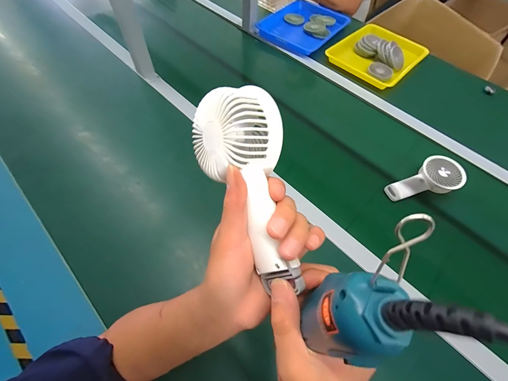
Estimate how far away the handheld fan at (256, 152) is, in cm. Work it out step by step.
Edge pixels: (240, 87), (269, 295)
True size ≈ 17.7 cm
Apparent size = √((269 - 240)² + (295 - 87)²) = 210 px
Focal length ≈ 240 px
Distance = focal length · true size / apparent size = 240 · 17.7 / 210 = 20.2 cm
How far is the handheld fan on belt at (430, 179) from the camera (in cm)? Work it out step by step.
Edge pixels: (383, 189), (467, 176)
True size ≈ 20.0 cm
Apparent size = √((467 - 383)² + (189 - 176)²) = 85 px
Distance = focal length · true size / apparent size = 240 · 20.0 / 85 = 56.5 cm
